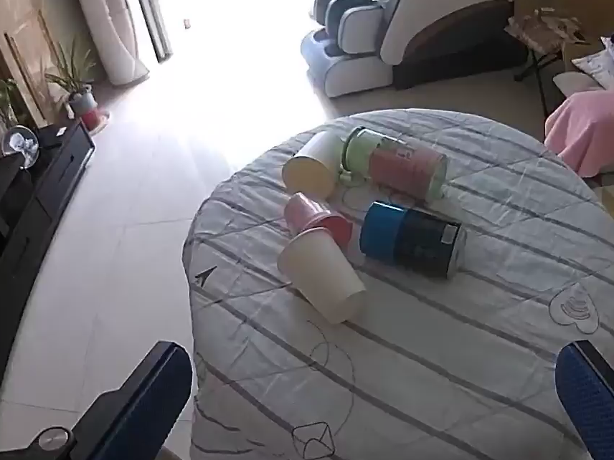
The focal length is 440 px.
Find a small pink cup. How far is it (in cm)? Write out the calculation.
Pixel: (306, 213)
Opposite edges: (284, 210), (351, 230)
Span in the image = √((351 - 284)² + (230 - 210)²) = 70 px
Real span ≈ 8.5 cm
Depth = focal length · real span / span in the image = 440 · 8.5 / 70 = 53.4 cm
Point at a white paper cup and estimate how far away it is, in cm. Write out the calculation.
Pixel: (310, 261)
Opposite edges: (295, 237), (349, 318)
Span in the image = √((349 - 295)² + (318 - 237)²) = 97 px
Real span ≈ 10.2 cm
Depth = focal length · real span / span in the image = 440 · 10.2 / 97 = 46.3 cm
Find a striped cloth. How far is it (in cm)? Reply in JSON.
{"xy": [417, 407], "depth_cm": 39.6}
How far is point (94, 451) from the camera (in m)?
0.066
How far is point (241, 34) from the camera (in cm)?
273.2
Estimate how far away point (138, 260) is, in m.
1.454
